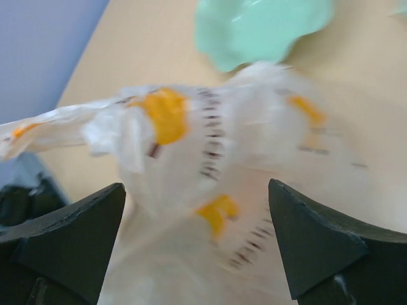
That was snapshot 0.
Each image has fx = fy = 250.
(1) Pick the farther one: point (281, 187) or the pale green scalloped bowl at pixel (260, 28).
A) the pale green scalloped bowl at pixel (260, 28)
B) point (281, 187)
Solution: A) the pale green scalloped bowl at pixel (260, 28)
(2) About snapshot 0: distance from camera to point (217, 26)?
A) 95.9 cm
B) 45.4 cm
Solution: B) 45.4 cm
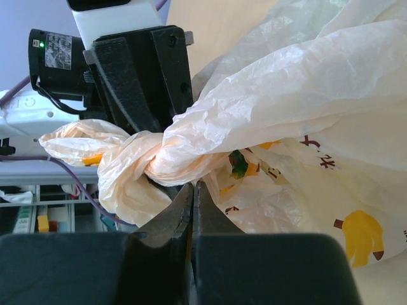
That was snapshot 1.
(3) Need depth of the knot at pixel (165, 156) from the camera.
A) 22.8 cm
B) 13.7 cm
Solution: B) 13.7 cm
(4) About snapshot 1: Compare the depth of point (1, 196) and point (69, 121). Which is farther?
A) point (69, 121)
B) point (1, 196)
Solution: B) point (1, 196)
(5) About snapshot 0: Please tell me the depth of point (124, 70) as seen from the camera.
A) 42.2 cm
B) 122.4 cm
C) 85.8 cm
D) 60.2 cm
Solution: D) 60.2 cm
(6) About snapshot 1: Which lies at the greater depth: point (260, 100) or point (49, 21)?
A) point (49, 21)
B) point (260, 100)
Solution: A) point (49, 21)
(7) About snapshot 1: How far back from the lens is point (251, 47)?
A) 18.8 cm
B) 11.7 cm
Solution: A) 18.8 cm
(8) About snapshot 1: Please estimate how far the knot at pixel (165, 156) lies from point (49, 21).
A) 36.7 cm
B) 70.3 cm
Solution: B) 70.3 cm
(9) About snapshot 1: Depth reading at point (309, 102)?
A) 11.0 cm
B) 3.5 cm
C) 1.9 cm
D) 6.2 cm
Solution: A) 11.0 cm
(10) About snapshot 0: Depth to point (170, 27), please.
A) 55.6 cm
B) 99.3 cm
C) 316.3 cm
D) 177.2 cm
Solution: A) 55.6 cm
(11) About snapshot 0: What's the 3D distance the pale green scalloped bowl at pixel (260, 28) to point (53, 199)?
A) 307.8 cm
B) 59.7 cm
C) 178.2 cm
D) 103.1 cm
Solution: B) 59.7 cm
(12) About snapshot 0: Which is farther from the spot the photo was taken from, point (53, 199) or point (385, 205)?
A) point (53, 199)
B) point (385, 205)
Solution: A) point (53, 199)
